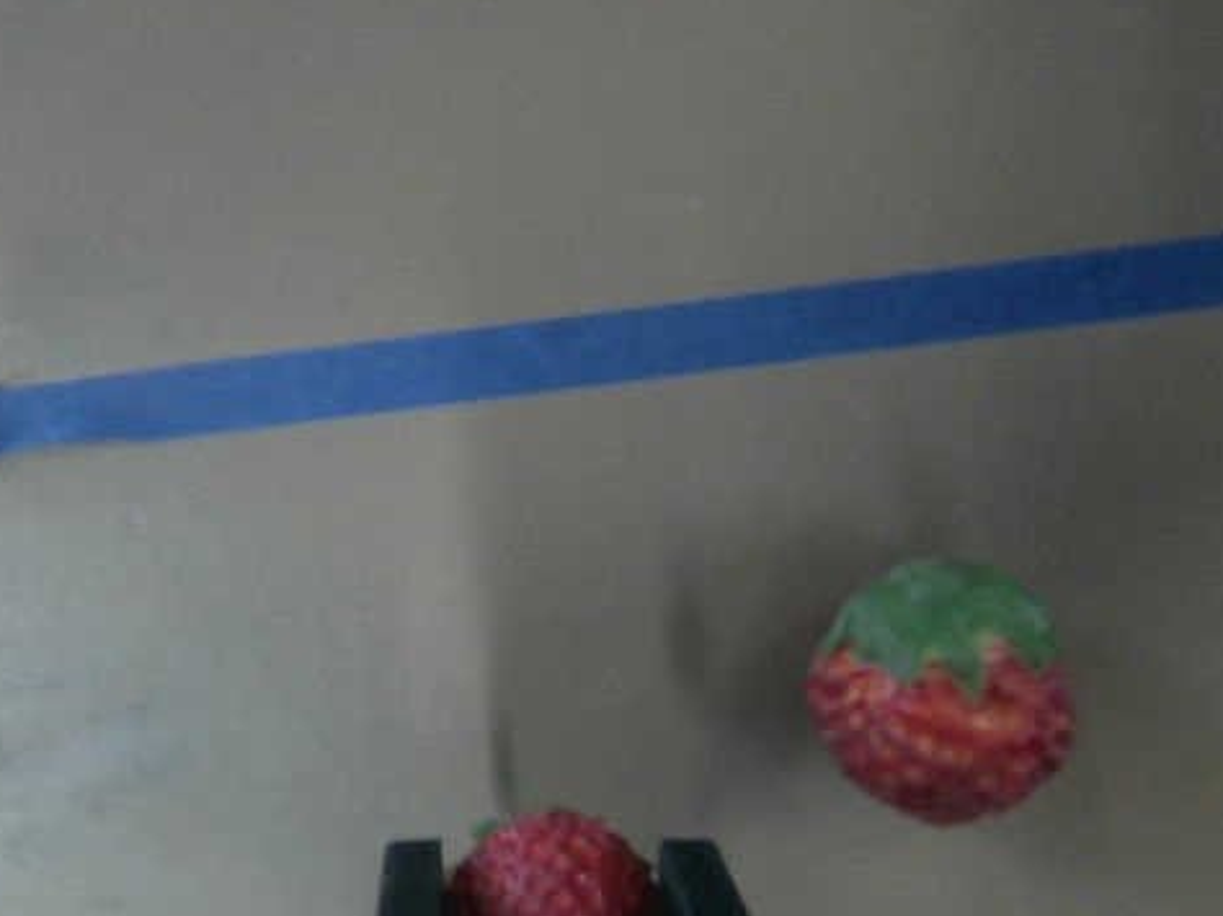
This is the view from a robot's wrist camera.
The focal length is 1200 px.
<question>From this photo, how wide is the strawberry at column 935, row 682 (m)?</question>
<answer>0.03</answer>
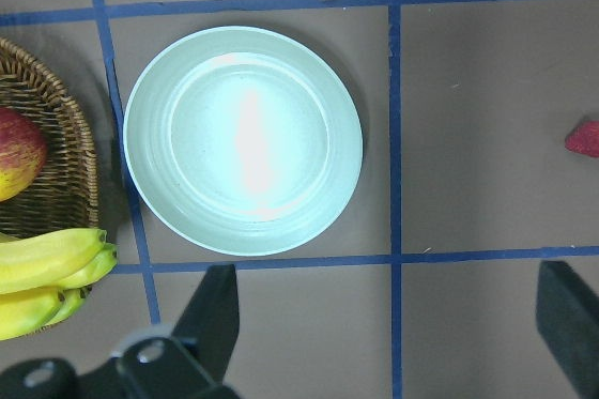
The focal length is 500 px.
<question>From this photo, how wide is the mint-green plate at column 243, row 131 (m)?</question>
<answer>0.19</answer>
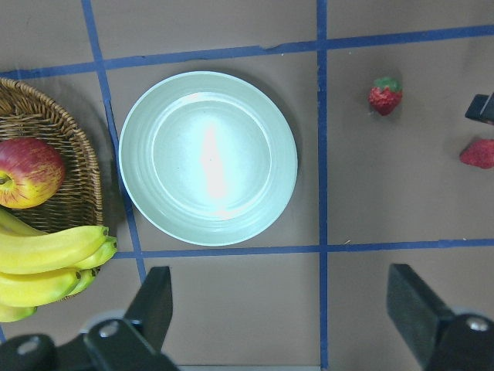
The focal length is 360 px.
<question>From this photo, how wide is the plate at column 208, row 151 (m)?</question>
<answer>0.19</answer>
